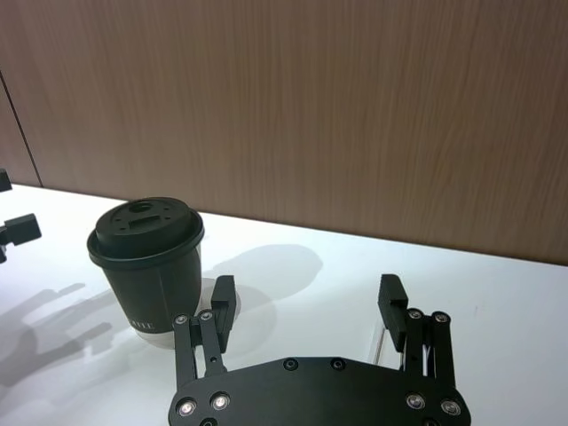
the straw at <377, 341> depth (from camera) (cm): 30.0
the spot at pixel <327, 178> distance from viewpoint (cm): 43.8
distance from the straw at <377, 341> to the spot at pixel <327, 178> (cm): 20.8
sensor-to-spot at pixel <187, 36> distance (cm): 41.6
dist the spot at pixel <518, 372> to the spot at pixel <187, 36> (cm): 47.1
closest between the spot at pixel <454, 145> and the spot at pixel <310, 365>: spot at pixel <310, 365>
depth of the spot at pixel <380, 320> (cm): 32.2
